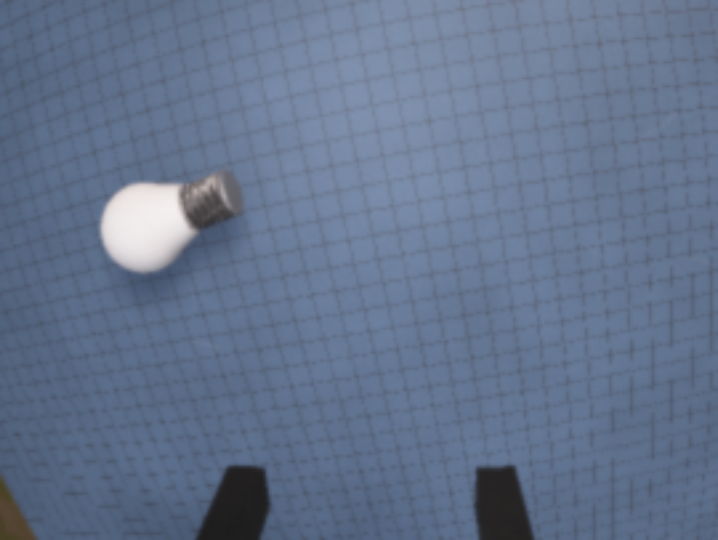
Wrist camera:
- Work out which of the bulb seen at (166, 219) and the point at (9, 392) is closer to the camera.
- The bulb seen at (166, 219) is closer to the camera.
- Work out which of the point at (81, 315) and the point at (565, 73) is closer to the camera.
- The point at (565, 73) is closer to the camera.
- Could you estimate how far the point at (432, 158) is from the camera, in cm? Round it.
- Maybe 20 cm.
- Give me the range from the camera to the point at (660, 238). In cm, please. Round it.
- Looks like 20 cm.
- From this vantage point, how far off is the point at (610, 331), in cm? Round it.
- Around 21 cm.
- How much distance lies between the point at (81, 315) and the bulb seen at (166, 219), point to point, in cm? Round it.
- My estimate is 8 cm.
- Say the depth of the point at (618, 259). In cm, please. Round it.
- The point at (618, 259) sits about 20 cm away.
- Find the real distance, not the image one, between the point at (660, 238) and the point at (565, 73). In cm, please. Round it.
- Around 7 cm.
